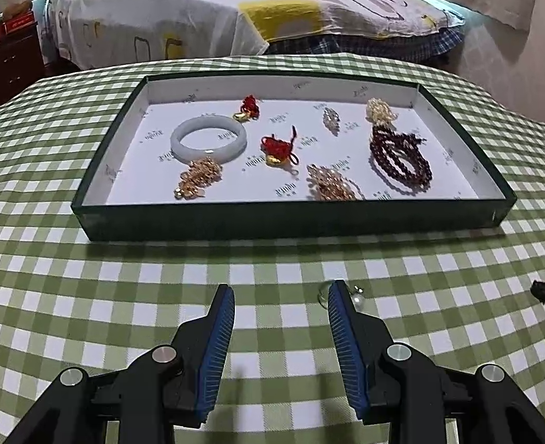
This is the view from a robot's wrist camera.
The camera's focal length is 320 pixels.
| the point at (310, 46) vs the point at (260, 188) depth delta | 393 millimetres |
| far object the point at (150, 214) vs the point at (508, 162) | The point at (508, 162) |
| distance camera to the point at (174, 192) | 231 millimetres |
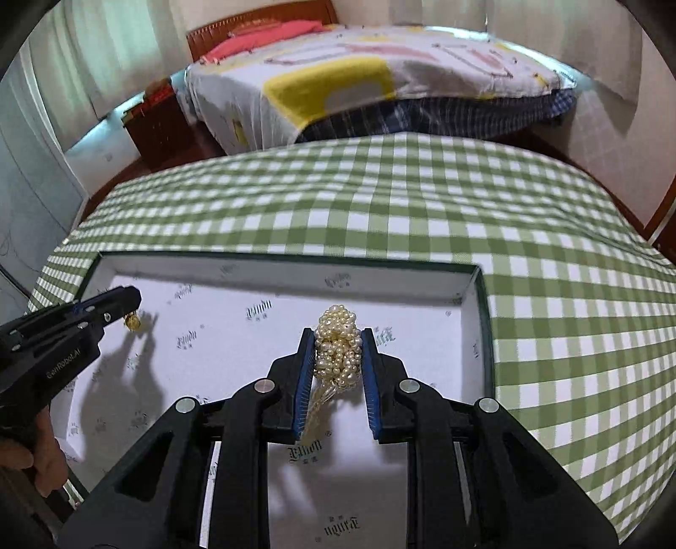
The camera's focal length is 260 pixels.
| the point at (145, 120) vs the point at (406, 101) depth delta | 869 millimetres |
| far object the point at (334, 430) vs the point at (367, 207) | The point at (367, 207) |
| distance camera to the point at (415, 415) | 63 millimetres |
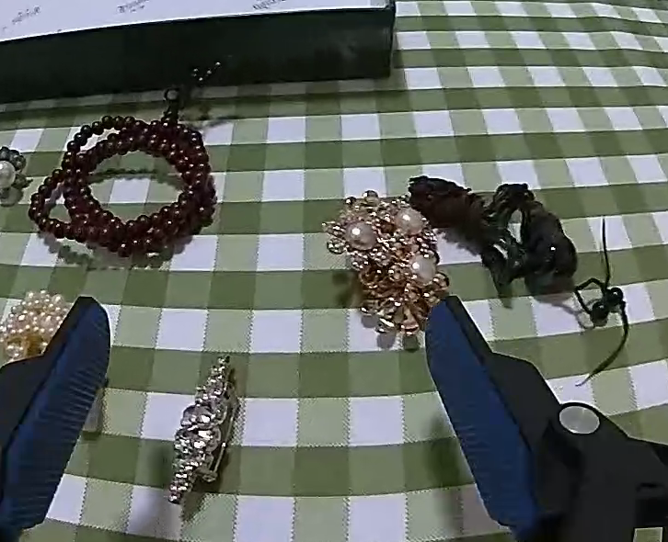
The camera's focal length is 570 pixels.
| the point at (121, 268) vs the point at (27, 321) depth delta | 32 millimetres |
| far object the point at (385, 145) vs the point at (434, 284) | The point at (385, 145) |
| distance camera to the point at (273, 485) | 144 millimetres |
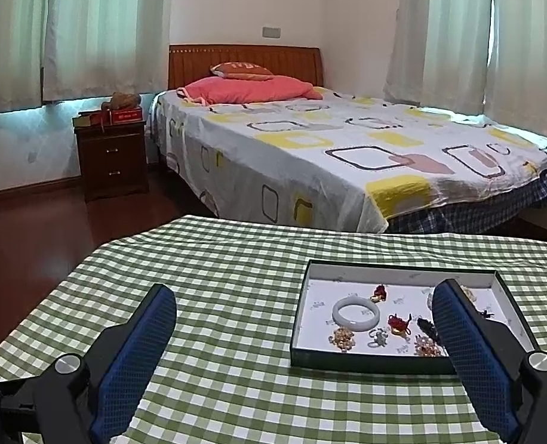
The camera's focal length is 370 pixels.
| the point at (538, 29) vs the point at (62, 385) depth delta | 1239 millimetres |
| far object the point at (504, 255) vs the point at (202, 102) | The point at (202, 102) |
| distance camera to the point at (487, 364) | 74 millimetres |
